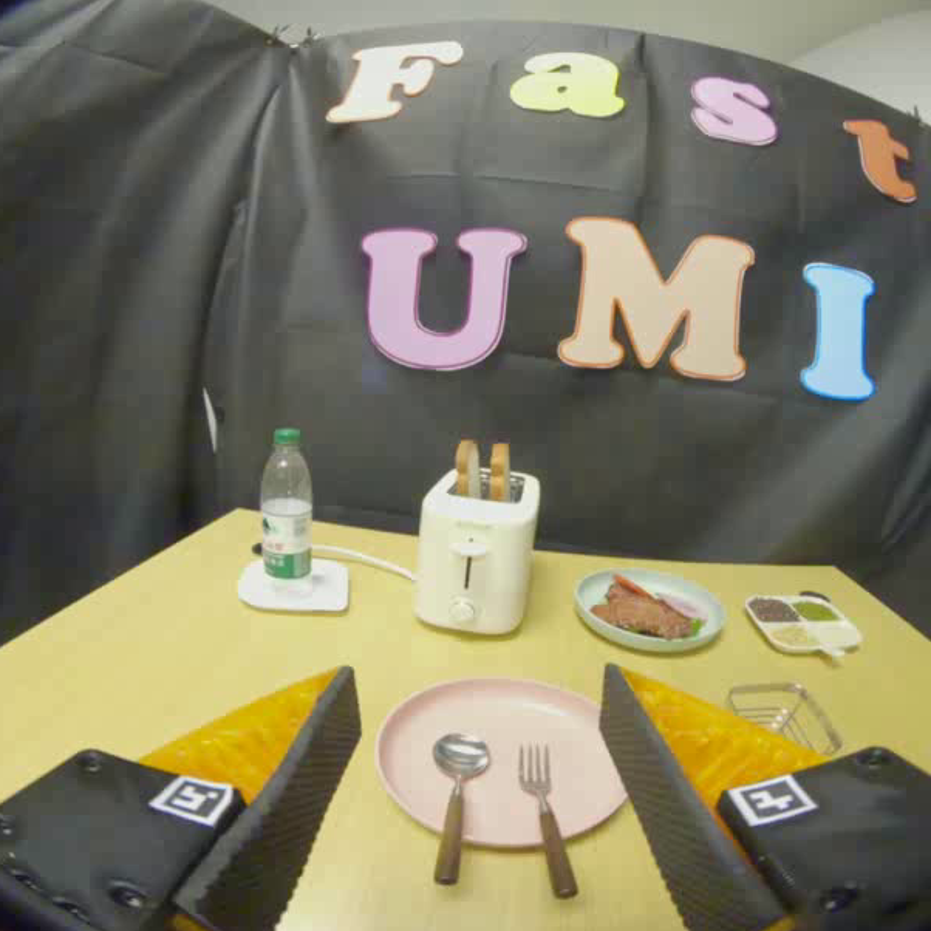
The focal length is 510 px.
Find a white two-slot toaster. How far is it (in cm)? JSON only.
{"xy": [475, 531], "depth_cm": 50.8}
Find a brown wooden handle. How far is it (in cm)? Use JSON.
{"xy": [551, 829], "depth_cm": 25.1}
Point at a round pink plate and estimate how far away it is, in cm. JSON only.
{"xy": [503, 709], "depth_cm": 40.7}
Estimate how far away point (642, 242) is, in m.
0.788
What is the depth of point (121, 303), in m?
0.677
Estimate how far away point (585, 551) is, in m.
0.941
